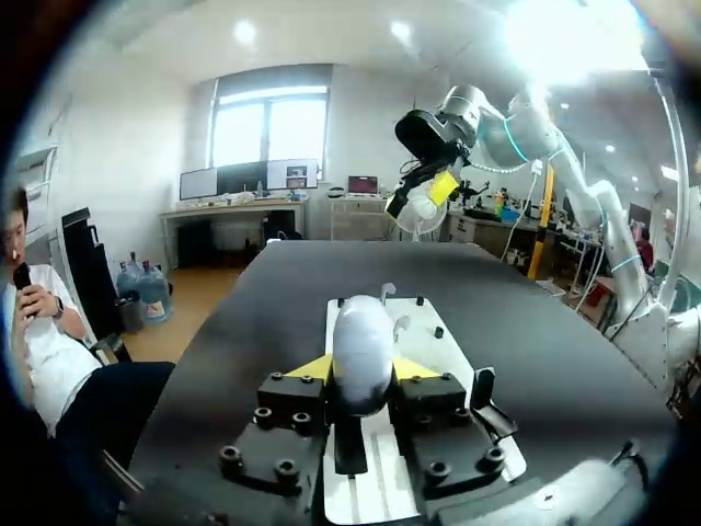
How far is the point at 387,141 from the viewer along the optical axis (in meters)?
2.455

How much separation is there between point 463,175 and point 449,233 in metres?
1.277

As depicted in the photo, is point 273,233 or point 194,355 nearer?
point 194,355

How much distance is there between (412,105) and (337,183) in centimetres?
139.2

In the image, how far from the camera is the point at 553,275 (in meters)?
1.925

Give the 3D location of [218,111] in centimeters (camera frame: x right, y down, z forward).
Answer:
(-192.1, -211.6, 212.6)

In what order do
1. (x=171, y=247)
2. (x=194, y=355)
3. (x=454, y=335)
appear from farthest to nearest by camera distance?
(x=171, y=247) > (x=454, y=335) > (x=194, y=355)

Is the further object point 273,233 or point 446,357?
point 273,233

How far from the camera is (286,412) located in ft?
0.211

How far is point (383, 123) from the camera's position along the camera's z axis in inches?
93.39

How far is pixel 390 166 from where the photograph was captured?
255.4 centimetres

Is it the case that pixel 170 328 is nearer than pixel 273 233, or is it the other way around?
pixel 170 328

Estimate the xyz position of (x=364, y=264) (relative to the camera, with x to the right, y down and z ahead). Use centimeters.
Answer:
(0.7, -0.7, 51.5)

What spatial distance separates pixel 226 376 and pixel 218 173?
8.735ft

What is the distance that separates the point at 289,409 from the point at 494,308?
377 mm

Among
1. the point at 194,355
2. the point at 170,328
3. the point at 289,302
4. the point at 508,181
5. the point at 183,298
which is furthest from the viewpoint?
the point at 508,181

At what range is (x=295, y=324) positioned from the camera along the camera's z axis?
29.6 cm

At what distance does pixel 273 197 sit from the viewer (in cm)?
216.2

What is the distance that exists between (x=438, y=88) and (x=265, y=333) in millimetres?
3268

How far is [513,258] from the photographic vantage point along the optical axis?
1558 mm

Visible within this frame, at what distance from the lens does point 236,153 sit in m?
2.400

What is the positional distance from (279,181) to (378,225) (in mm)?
1193

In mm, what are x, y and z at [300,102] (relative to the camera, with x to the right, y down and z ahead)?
(-752, -2066, 2268)
